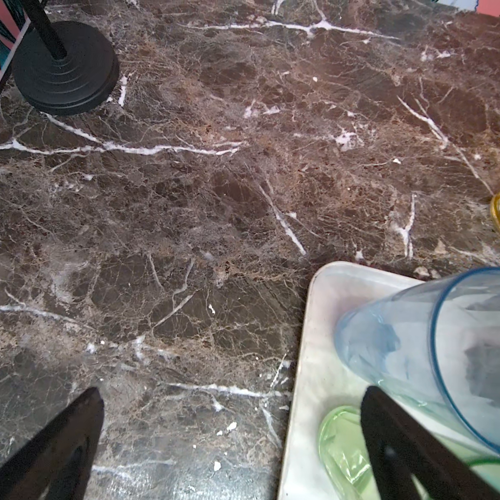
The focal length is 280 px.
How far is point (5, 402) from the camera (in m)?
0.240
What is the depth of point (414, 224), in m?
0.306
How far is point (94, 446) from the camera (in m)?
0.091
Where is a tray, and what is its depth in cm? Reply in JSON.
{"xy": [344, 285], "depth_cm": 27.9}
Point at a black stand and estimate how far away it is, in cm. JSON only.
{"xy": [63, 59], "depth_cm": 30.8}
